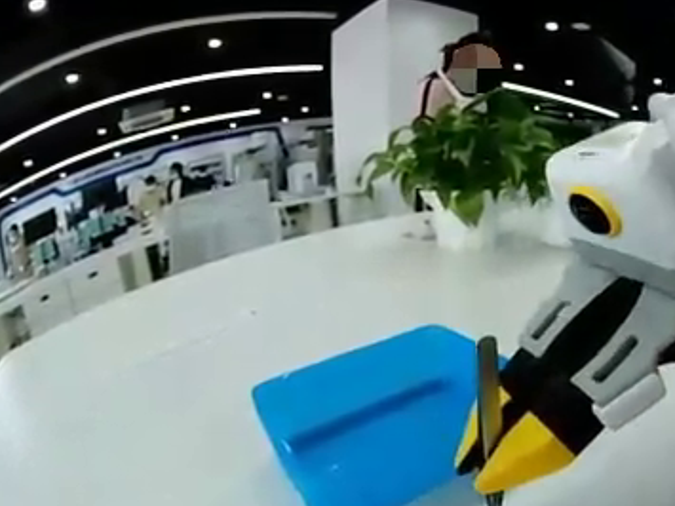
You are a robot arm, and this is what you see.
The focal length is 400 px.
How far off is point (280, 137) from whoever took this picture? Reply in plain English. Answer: The camera is 5.25 m from point (280, 137).
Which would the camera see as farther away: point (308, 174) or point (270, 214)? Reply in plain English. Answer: Point (308, 174), it's more distant.
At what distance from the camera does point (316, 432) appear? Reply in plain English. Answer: Roughly 0.29 m.
